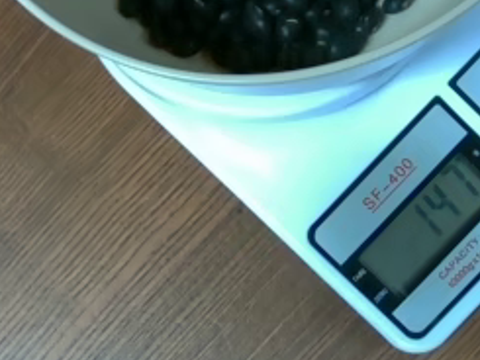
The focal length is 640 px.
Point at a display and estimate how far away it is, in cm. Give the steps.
Position in the image: (437, 216)
Edges: (379, 278), (479, 173)
Apparent size = √((479 - 379)² + (278 - 173)²) = 145 px
Actual size ≈ 5.1 cm
Distance from the camera = focal length · actual size / apparent size = 640 · 5.1 / 145 = 22.5 cm
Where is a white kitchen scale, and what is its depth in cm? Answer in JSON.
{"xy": [412, 184], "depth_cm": 22.3}
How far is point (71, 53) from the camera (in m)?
0.26
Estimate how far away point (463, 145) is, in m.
0.22
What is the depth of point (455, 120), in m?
0.22
